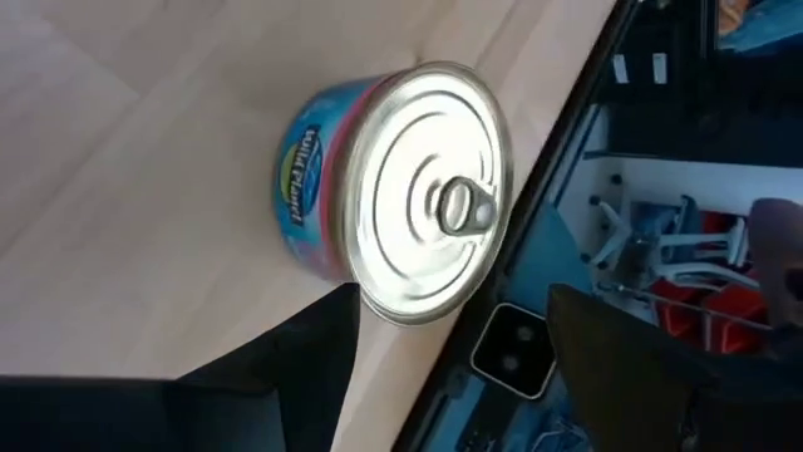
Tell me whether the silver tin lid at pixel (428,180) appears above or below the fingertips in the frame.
above

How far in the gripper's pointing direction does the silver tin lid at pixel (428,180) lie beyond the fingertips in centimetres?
2.8

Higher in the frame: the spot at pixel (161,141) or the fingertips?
the spot at pixel (161,141)

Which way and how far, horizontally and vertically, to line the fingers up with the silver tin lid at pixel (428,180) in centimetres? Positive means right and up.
-0.3, 2.6

